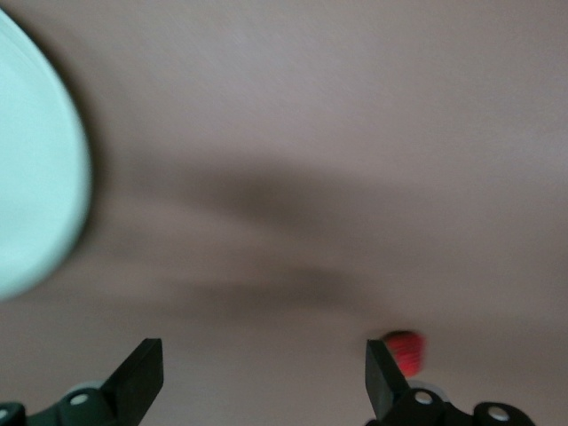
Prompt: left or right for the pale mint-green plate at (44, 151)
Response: Left.

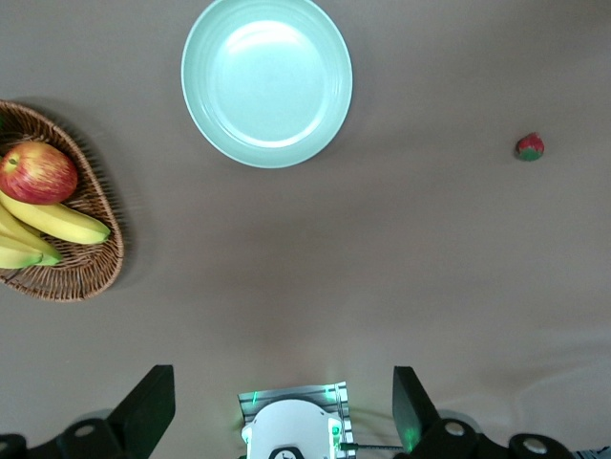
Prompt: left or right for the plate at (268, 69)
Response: Left.

